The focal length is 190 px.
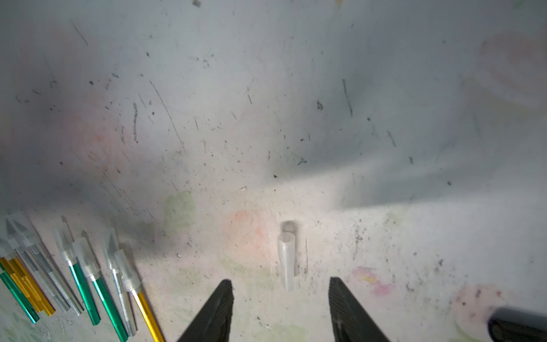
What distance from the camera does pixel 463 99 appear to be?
0.09m

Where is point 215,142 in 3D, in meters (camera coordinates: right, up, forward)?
(-0.043, 0.023, 0.136)

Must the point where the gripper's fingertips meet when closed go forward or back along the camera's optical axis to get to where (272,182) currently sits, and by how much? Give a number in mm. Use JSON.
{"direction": "forward", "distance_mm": 37}

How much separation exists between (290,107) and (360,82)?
0.04m

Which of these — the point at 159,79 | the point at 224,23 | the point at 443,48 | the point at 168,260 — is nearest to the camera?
the point at 443,48

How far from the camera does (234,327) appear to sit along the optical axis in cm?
18.9

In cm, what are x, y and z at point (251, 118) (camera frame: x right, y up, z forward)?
(-1.6, 3.5, 12.4)

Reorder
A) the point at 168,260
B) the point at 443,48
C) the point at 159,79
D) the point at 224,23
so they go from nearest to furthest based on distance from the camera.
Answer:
1. the point at 443,48
2. the point at 224,23
3. the point at 159,79
4. the point at 168,260

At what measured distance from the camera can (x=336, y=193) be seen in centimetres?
12.2

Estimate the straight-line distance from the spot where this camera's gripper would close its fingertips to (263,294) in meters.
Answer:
0.08

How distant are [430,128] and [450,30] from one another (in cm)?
4.0

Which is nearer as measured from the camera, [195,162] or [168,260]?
[195,162]

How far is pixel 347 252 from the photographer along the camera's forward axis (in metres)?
0.13

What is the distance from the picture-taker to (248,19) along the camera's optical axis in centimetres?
10.8

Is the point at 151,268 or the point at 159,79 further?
the point at 151,268

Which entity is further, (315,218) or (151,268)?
(151,268)

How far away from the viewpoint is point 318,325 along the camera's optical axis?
15.7cm

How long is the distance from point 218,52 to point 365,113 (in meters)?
0.09

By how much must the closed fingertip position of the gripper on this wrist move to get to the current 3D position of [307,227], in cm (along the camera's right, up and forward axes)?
(2.1, 1.8, 3.9)

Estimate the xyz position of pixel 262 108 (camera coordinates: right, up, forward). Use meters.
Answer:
(-0.008, 0.040, 0.120)

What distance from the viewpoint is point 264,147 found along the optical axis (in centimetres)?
12.7

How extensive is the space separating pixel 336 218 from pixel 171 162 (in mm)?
130

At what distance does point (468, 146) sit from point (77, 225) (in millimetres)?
344

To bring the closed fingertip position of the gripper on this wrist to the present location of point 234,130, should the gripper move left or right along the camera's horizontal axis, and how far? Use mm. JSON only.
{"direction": "left", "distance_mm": 28}

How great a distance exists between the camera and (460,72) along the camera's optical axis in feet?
0.29

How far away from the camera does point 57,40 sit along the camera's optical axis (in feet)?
0.48

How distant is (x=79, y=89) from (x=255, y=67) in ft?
0.50
